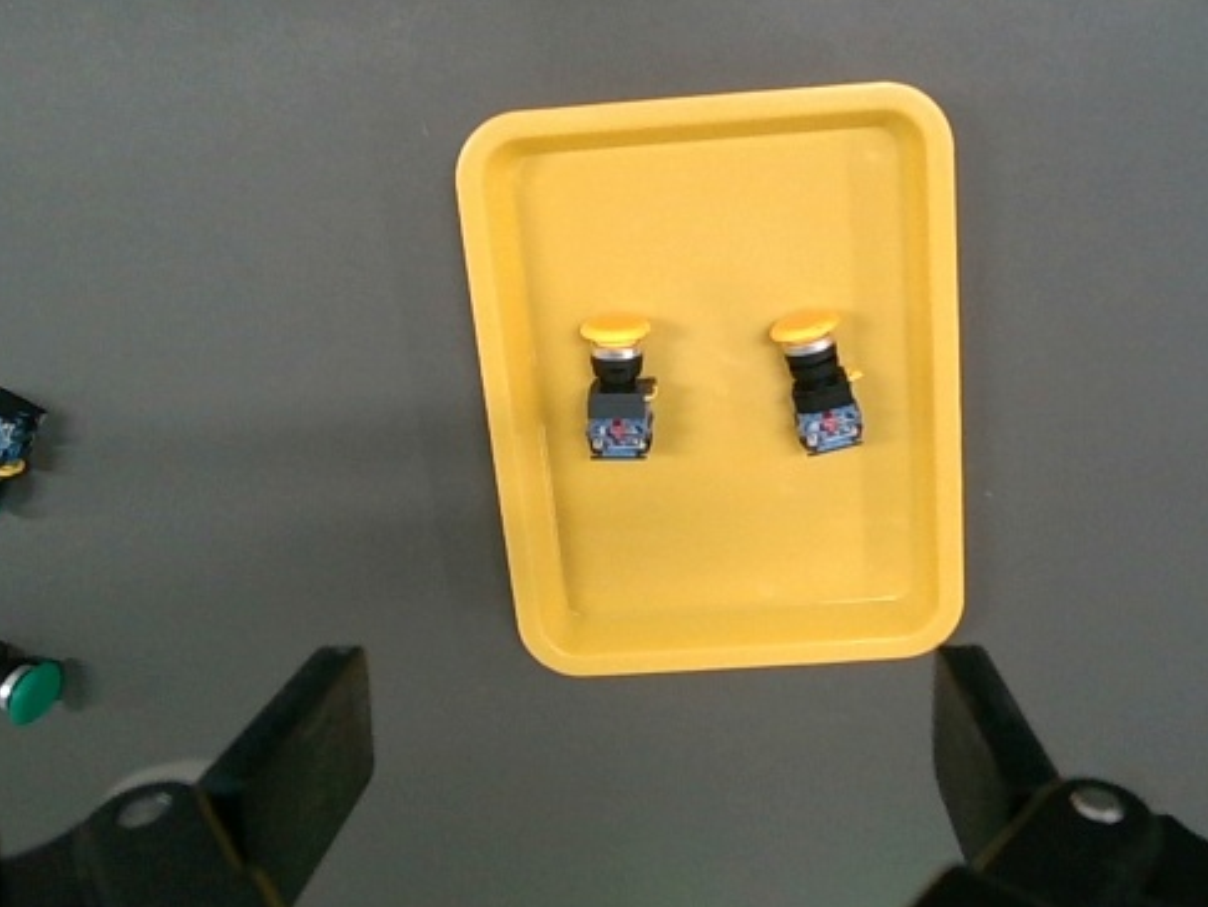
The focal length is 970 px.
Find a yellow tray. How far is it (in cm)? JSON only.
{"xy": [708, 213], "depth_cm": 54.5}
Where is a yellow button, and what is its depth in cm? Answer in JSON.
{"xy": [616, 330], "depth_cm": 53.6}
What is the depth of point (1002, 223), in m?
0.542
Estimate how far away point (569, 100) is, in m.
0.536
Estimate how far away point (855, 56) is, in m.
0.524
